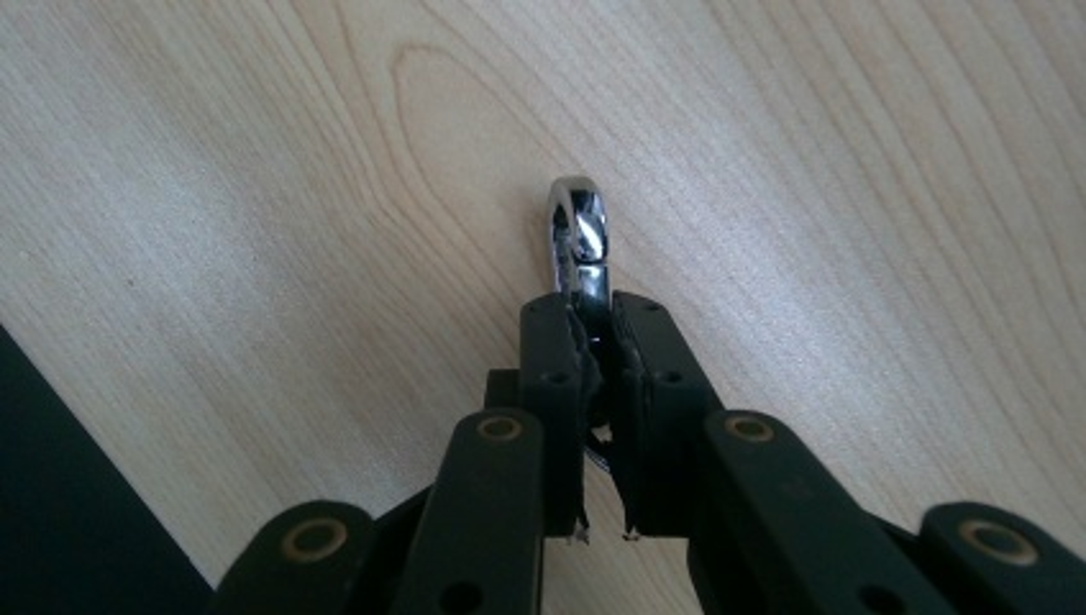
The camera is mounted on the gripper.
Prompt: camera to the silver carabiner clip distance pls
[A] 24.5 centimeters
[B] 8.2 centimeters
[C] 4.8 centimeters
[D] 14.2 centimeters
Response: [B] 8.2 centimeters

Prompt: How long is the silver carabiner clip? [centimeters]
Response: 2.3 centimeters

